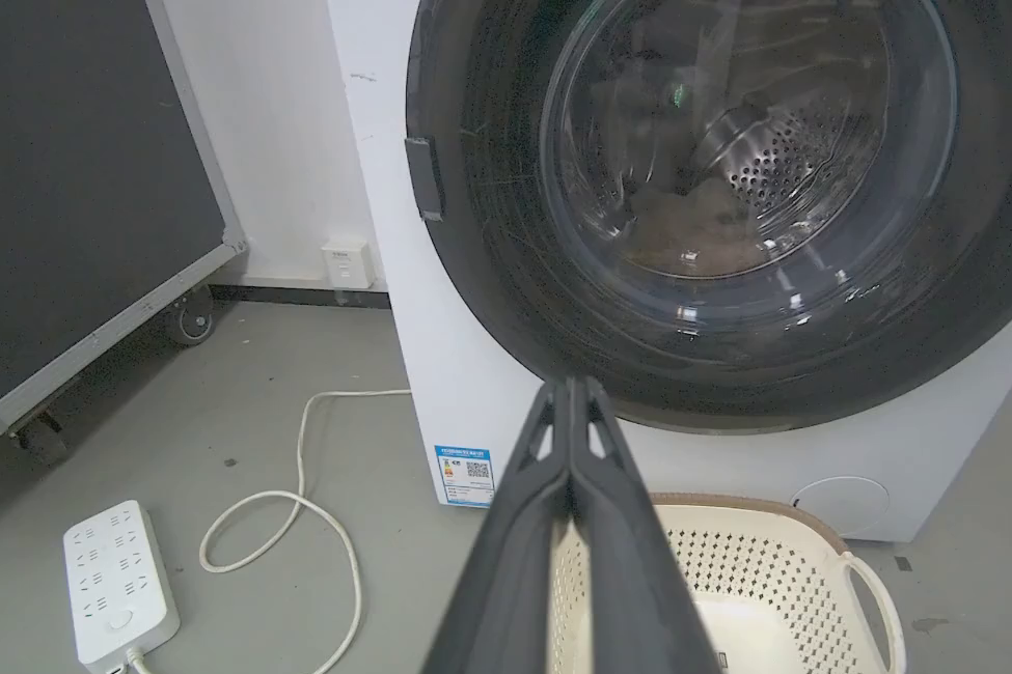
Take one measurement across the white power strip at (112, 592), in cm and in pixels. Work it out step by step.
Real size ≈ 10.9 cm
Opposite edges: (70, 605), (165, 577)
Apparent size = √((165 − 70)² + (605 − 577)²) = 99 px
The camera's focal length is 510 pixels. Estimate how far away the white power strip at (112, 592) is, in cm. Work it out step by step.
Distance = focal length × real size ÷ apparent size = 510 × 10.9 ÷ 99 = 56.2 cm
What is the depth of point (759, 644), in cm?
55.6
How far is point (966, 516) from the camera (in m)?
0.693
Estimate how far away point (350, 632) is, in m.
0.571
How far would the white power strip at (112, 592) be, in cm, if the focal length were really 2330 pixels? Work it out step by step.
Distance = focal length × real size ÷ apparent size = 2330 × 10.9 ÷ 99 = 256.5 cm
